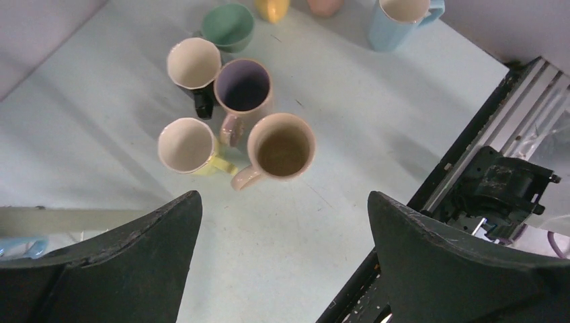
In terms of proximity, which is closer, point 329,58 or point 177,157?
point 177,157

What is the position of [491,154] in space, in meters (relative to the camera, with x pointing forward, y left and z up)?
(0.515, -0.369, 0.015)

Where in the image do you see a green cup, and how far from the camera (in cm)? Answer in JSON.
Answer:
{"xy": [228, 25], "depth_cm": 53.8}

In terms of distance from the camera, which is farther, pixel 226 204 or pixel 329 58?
pixel 329 58

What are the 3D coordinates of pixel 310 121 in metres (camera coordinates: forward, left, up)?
(0.538, -0.044, 0.076)

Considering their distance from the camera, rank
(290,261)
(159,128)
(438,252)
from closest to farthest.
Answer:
1. (438,252)
2. (290,261)
3. (159,128)

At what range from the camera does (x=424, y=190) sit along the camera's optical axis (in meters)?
0.528

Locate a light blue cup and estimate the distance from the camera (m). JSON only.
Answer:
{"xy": [400, 20], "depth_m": 0.479}

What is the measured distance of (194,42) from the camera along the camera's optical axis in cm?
44.4

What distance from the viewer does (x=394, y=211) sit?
0.114 meters

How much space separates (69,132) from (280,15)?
0.455 meters

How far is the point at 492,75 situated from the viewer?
553 mm

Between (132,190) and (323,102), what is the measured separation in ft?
1.263

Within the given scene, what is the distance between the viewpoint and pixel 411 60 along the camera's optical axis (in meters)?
0.556

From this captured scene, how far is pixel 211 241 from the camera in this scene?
1.656 feet

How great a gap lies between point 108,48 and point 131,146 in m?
0.207

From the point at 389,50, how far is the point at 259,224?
41.0 cm

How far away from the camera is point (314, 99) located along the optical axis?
0.544 metres

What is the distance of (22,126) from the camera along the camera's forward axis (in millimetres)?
539
